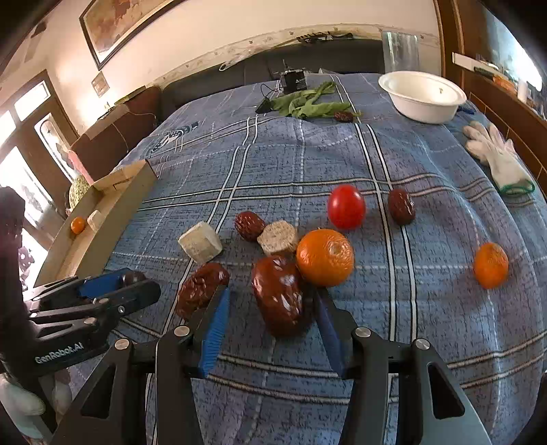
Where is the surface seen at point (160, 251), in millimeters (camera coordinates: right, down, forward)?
(-108, 15, 186)

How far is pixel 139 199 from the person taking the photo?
0.25 meters

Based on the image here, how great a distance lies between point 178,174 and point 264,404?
286 mm

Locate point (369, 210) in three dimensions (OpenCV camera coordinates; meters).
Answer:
(0.079, -0.020, 0.154)

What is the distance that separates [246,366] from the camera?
10.7cm

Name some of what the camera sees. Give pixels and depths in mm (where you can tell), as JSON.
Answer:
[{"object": "white bowl", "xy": [422, 96], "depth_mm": 230}, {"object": "small orange", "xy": [491, 265]}, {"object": "large red date", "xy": [279, 296], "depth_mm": 108}, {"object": "white glove", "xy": [496, 161]}, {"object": "tomato", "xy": [345, 206], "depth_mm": 133}]

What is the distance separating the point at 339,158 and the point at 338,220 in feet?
0.31

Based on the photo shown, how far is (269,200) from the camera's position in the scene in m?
0.19

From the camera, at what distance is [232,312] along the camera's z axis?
132 mm

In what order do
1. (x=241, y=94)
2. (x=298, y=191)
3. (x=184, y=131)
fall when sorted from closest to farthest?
(x=298, y=191), (x=184, y=131), (x=241, y=94)

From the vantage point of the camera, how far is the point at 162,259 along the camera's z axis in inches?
7.03

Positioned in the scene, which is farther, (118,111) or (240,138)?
(118,111)

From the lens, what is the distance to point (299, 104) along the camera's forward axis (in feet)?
1.02

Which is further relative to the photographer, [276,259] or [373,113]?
[373,113]

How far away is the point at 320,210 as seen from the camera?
16.7 centimetres

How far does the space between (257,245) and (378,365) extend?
0.400 ft

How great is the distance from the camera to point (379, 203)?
0.509 feet

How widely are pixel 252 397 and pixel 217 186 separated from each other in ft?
0.66
